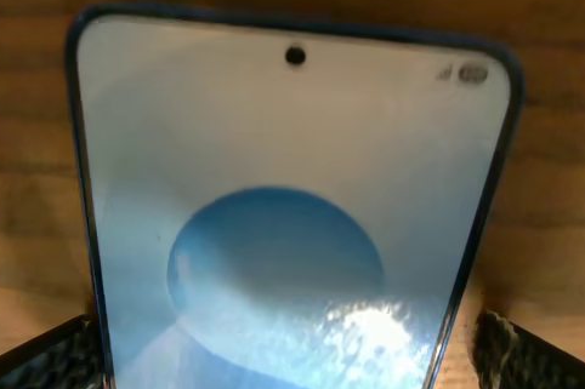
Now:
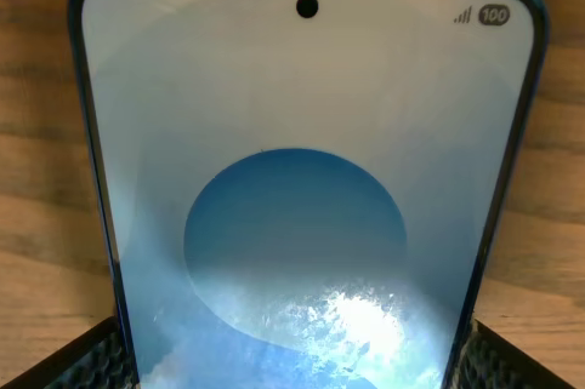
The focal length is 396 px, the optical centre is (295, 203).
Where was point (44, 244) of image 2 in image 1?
[1, 270]
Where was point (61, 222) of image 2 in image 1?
[14, 249]
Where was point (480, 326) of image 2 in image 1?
on the gripper
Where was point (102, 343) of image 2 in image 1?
on the gripper
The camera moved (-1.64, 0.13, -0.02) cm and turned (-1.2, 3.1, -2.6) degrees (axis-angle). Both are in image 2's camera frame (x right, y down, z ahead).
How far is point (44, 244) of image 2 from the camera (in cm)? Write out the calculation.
In image 1: (1, 270)
Lens distortion: small
Without the rotation = (1, 270) rotated by (1.2, -3.1, 2.6) degrees = (-35, 250)
Parallax in x = -35 − 44 = -79 px
Pixels from centre = -35 − 295 = -330 px
Depth = (focal length × move right − pixels from centre × move ahead) ÷ parallax = (396 × (-1.64) − (-330) × (-0.02)) ÷ (-79) = (-649.44 − 6.6) ÷ (-79) = -656.04 ÷ (-79) = 8.3 cm
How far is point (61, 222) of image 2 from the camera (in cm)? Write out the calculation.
In image 1: (14, 249)
Lens distortion: small
Without the rotation = (14, 249) rotated by (1.2, -3.1, 2.6) degrees = (-21, 229)
Parallax in x = -21 − 61 = -82 px
Pixels from centre = -21 − 295 = -316 px
Depth = (focal length × move right − pixels from centre × move ahead) ÷ parallax = (396 × (-1.64) − (-316) × (-0.02)) ÷ (-82) = (-649.44 − 6.32) ÷ (-82) = -655.76 ÷ (-82) = 8.0 cm
